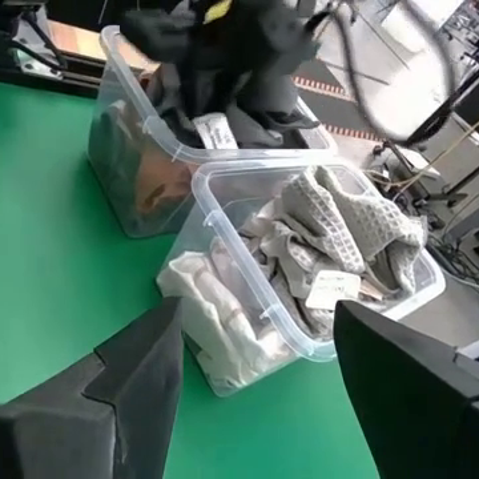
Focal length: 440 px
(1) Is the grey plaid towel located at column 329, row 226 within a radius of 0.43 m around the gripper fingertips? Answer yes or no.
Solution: Yes
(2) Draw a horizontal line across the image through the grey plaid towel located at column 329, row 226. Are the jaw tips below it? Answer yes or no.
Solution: Yes
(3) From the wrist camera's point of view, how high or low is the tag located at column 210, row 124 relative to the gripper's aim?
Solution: 0.021 m up
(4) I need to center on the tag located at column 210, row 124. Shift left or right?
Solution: Left
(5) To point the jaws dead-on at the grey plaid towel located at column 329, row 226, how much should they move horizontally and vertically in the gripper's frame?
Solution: 0.066 m right, 0.042 m down
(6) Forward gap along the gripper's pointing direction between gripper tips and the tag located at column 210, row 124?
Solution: 0.248 m
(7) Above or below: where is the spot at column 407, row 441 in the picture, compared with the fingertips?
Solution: Below
